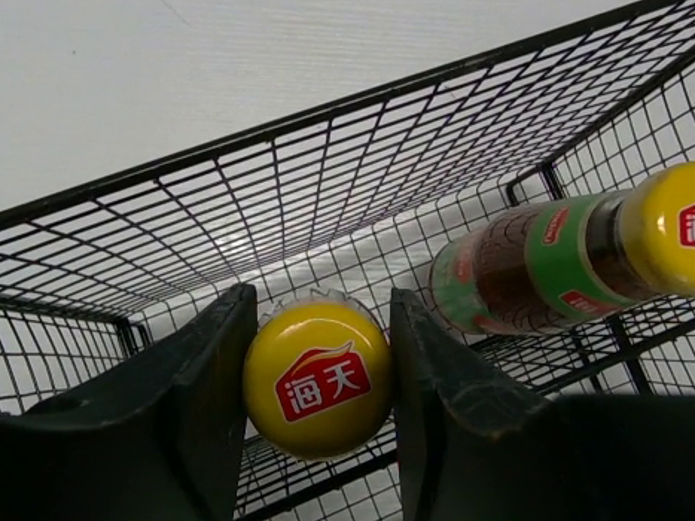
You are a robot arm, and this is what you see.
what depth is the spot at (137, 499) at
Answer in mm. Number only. 68
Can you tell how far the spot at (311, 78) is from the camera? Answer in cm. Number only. 37.2
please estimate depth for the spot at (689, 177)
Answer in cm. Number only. 14.0
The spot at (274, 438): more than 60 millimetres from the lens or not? yep
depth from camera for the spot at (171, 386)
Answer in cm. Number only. 8.3
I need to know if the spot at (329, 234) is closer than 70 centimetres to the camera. yep
